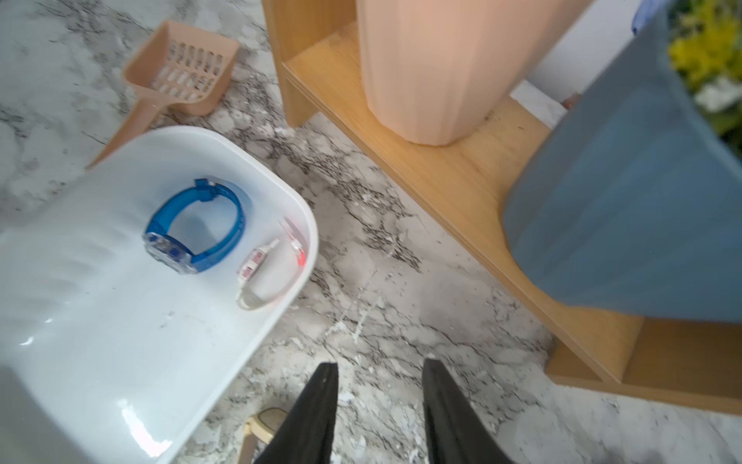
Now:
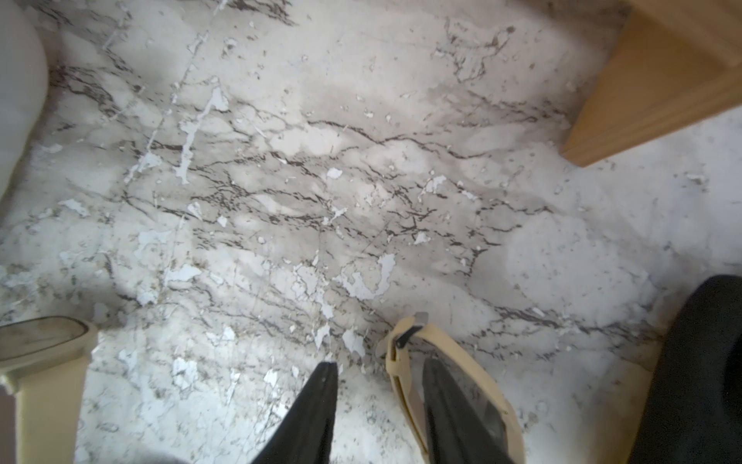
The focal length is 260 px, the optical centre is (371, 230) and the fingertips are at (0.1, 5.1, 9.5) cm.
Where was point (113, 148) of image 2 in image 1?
[323, 314]
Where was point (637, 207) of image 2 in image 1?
[584, 414]
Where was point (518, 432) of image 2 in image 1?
out of view
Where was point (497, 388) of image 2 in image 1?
out of view
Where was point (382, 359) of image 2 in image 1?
out of view
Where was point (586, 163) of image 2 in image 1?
[558, 383]
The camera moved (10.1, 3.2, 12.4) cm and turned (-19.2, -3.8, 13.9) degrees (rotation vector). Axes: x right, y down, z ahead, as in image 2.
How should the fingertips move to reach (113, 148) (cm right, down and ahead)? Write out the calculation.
Match in image 1: (323, 314)
Lens distortion: small
Corrected for the turn = (323, 314) rotated by (19.2, 3.8, -13.9) degrees = (353, 231)
Disparity in x = 353 - 113 = 240 px
Pixels from centre = 353 - 371 = -18 px
Depth = (focal length * move right - pixels from centre * move ahead) / disparity = (260 * 10.1 - (-18) * 12.4) / 240 = (2626 - (-223.2)) / 240 = 2849.2 / 240 = 11.9 cm
Right of the camera: about -11.9 cm
Down from the camera: about -3.5 cm
Offset = (right, down, depth) - fingertips = (-11.9, -3.5, 11.9) - (0.1, 5.1, 9.5) = (-12.0, -8.6, 2.4) cm
Would the fingertips close on that exact spot? no
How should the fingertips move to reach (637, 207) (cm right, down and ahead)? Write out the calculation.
Match in image 1: (584, 414)
Lens distortion: small, but non-square pixels can throw off triangulation
Depth: about 12.9 cm
Right of the camera: about 13.3 cm
Down from the camera: about -1.0 cm
Offset = (right, down, depth) - fingertips = (13.3, -1.0, 12.9) - (0.1, 5.1, 9.5) = (13.2, -6.1, 3.4) cm
Would the fingertips close on that exact spot? no
